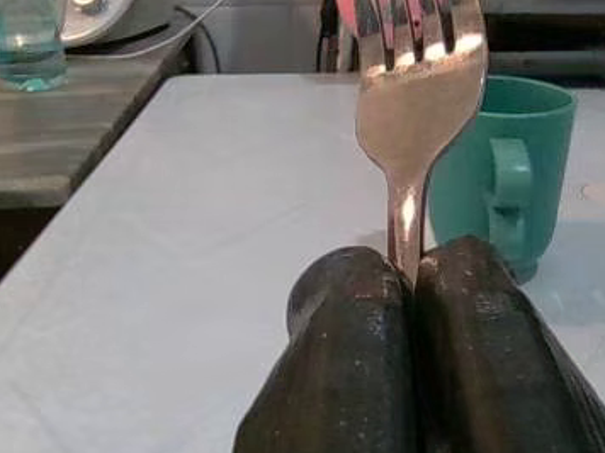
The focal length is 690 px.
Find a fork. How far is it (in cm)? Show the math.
Pixel: (422, 68)
Opposite edges: (360, 67), (487, 57)
Size in pixels = √((487 − 360)² + (67 − 57)²) = 127 px
Physical size ≈ 2.3 cm
Depth = focal length × physical size / size in pixels = 690 × 2.3 / 127 = 12.5 cm
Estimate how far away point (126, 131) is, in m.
0.624
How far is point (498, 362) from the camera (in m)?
0.067
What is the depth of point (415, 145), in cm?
11.9
